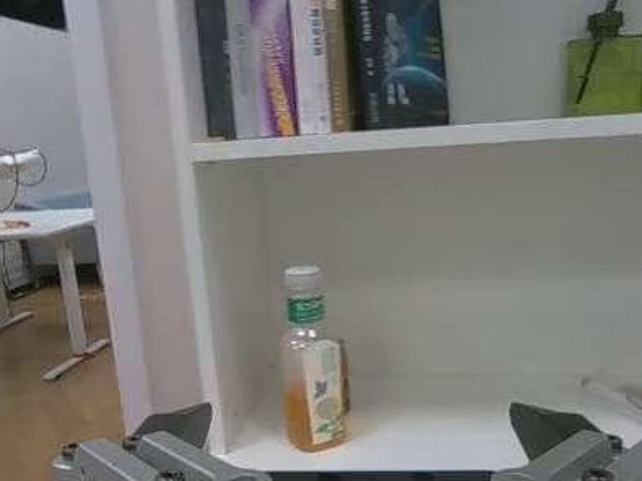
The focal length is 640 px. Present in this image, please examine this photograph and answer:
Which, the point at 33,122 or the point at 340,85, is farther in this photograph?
the point at 33,122

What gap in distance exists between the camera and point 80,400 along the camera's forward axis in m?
2.772

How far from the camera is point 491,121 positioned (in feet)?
2.570

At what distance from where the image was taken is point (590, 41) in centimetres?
76.3

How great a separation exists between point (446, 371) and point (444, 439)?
0.184 m

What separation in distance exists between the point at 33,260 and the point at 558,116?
475.8cm

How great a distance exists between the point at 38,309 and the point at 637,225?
4.135 meters

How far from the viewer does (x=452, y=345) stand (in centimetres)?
89.6

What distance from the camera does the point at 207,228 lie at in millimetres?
678

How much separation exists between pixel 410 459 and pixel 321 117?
370mm

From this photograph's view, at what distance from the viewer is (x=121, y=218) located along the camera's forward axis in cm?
93.8

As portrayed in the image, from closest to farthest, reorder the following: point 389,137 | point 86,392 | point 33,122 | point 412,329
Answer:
point 389,137
point 412,329
point 86,392
point 33,122

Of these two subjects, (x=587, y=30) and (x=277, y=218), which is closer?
(x=587, y=30)

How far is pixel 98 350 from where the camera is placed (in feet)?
10.816

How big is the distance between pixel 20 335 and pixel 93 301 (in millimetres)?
435

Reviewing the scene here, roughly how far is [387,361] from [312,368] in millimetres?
254

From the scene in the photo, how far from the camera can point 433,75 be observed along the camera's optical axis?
776 millimetres

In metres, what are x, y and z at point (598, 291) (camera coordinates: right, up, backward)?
(0.363, -0.068, -0.851)

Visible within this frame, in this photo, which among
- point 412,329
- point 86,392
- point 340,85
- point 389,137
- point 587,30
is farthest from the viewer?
point 86,392

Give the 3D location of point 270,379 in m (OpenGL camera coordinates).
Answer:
(-0.069, -0.193, -0.899)

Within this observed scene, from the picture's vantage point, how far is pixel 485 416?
777 mm

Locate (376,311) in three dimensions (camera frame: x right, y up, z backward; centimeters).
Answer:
(7.7, -10.0, -90.5)

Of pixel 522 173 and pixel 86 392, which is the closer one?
pixel 522 173
